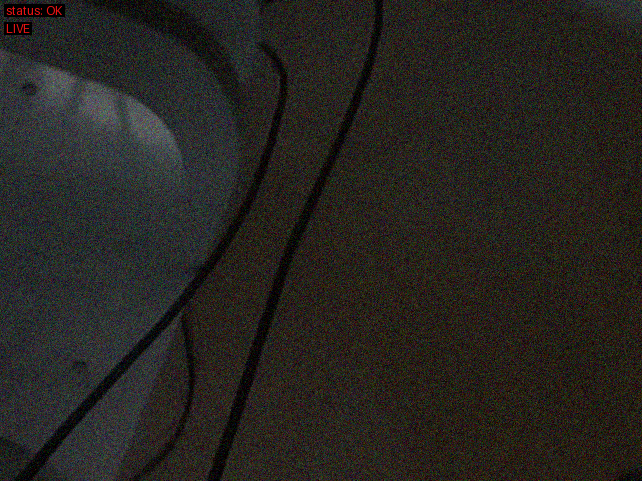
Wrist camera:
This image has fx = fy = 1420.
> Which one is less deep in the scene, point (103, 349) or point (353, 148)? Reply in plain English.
I'd say point (103, 349).
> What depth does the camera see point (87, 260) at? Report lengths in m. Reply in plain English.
Somewhere near 0.51 metres.
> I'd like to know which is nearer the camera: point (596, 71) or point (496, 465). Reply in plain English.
Point (596, 71) is the nearer one.
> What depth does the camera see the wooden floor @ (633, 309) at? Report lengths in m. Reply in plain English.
Its depth is about 1.34 metres.
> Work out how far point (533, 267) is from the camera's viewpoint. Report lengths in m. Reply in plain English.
1.32 metres.
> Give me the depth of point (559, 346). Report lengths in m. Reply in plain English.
Roughly 1.36 metres.
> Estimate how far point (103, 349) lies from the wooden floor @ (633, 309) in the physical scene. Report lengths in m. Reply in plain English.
Approximately 0.88 metres.
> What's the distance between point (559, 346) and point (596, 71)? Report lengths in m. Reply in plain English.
Close to 0.29 metres.
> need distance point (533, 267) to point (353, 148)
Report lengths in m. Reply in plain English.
Best guess: 0.21 metres.
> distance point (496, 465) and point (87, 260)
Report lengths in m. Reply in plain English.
That's roughly 0.99 metres.
